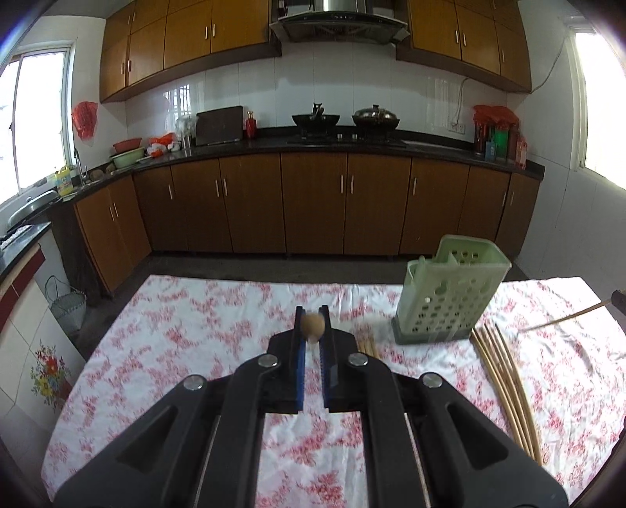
### Give the depth of the spot at (363,146) relative to the camera. [metres] Just the number.
1.23

### Give the depth of the spot at (268,167) relative to the camera. [metres] Just the number.
1.32

### Give the depth of the spot at (250,300) relative to the camera. [metres] Just the number.
0.40

### Give the depth of the spot at (407,197) relative to the camera. [metres] Just the number.
1.36

### Give the depth of the spot at (309,144) relative to the camera. [metres] Just the number.
1.28

### Give the depth of the spot at (379,376) relative to the camera. [metres] Just the number.
0.06

